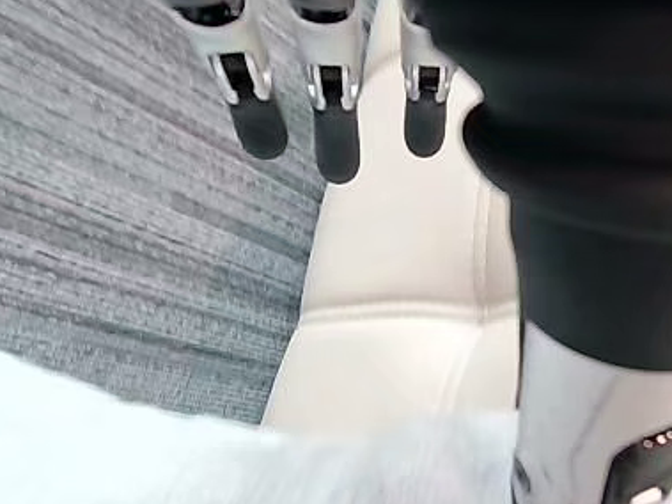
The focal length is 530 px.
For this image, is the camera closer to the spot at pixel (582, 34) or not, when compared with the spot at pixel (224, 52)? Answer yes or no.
Yes.

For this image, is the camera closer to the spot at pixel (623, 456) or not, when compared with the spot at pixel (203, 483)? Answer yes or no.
Yes.

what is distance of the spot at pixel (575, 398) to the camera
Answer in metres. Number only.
0.063

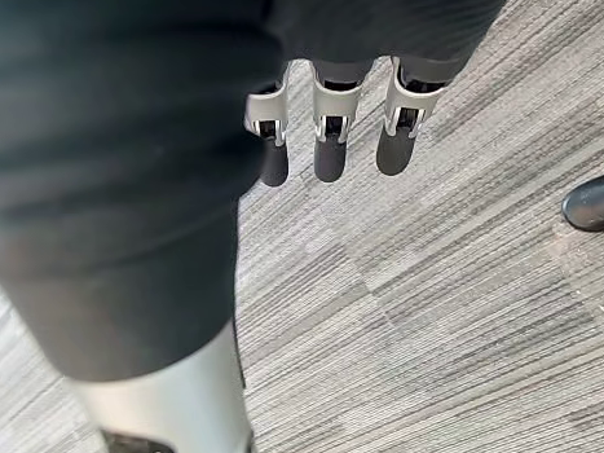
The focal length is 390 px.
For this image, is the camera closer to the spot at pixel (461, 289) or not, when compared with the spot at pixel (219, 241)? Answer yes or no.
No.

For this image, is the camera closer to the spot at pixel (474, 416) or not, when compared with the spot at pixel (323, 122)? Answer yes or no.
No.

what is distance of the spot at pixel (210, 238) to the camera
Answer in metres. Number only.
0.061

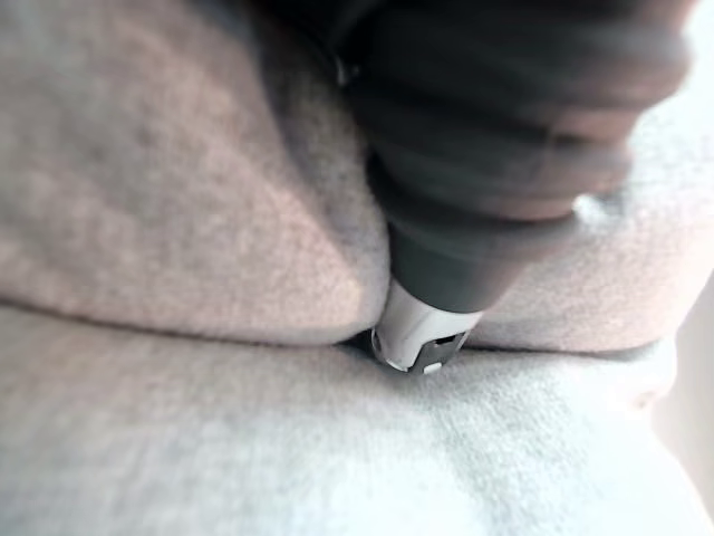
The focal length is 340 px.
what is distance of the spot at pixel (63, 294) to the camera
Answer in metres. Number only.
0.067

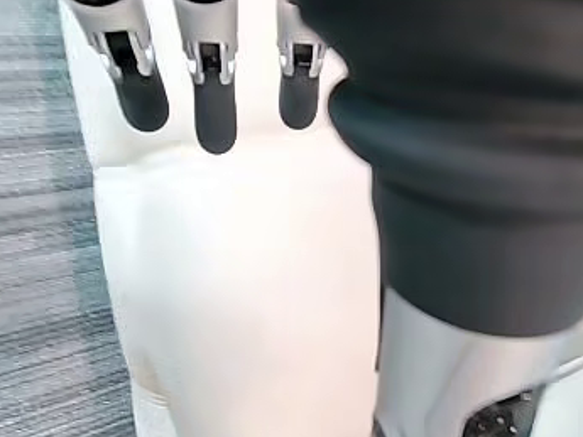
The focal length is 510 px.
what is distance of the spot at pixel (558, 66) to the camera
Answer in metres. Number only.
0.049

